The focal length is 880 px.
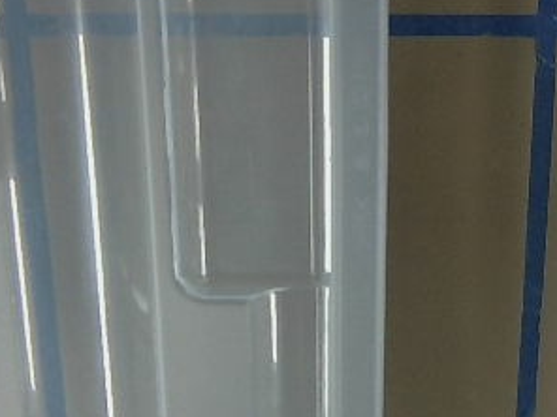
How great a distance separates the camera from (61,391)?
451 mm

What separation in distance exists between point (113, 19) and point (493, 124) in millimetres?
178

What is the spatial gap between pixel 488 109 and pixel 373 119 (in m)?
0.194

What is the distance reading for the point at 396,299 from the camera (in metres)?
0.429

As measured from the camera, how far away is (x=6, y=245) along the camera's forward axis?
1.415 feet

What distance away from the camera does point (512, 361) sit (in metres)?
0.435

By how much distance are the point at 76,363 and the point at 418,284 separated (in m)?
0.172

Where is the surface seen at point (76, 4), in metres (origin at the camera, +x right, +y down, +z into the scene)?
(-0.087, -0.089, 0.400)

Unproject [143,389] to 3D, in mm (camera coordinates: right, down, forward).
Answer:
(-66, 90, 449)

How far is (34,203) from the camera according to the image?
425 millimetres

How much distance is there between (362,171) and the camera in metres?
0.229

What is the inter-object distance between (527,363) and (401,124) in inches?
5.53

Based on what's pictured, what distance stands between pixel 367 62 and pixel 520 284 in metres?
0.235

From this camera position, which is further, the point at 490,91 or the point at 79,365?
the point at 79,365

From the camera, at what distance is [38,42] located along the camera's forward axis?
0.405m

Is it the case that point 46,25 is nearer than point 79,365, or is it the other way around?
point 46,25

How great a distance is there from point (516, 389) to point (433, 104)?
155 mm

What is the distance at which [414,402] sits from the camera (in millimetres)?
444

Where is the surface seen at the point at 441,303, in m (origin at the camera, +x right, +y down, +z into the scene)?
(0.081, 0.047, 0.429)

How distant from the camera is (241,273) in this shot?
1.409ft
